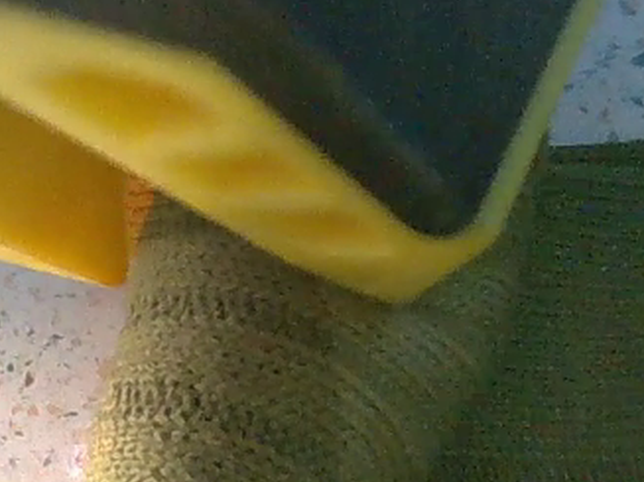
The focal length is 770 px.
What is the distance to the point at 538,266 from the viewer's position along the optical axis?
12.0 centimetres

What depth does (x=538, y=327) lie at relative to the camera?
116mm

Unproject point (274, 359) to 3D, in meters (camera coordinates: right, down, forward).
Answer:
(-0.005, 0.012, 0.077)

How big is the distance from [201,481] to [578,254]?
72mm

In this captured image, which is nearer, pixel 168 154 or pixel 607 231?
pixel 168 154

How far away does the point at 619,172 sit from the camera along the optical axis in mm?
125

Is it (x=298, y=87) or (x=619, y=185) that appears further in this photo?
(x=619, y=185)

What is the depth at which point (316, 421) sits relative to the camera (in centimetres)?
7.7

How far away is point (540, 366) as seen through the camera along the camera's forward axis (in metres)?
0.114

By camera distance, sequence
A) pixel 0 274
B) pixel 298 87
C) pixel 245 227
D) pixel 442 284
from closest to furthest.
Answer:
pixel 298 87, pixel 245 227, pixel 442 284, pixel 0 274

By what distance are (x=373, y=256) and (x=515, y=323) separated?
58mm

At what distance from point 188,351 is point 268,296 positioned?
0.033ft

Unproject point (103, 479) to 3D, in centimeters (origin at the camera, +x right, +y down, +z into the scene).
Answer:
(-2.2, 2.4, 7.5)

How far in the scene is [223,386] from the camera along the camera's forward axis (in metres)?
0.075

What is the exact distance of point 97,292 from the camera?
13.6cm

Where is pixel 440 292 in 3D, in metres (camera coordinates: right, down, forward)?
(0.013, 0.006, 0.088)

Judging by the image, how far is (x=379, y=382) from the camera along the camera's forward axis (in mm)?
82

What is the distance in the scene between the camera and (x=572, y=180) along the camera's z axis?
0.125 metres

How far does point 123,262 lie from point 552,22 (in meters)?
0.081

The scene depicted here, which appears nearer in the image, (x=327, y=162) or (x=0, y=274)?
(x=327, y=162)

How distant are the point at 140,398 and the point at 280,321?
0.054 feet

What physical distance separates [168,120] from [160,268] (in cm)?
4.3

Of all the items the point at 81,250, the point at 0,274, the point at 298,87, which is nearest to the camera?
the point at 298,87
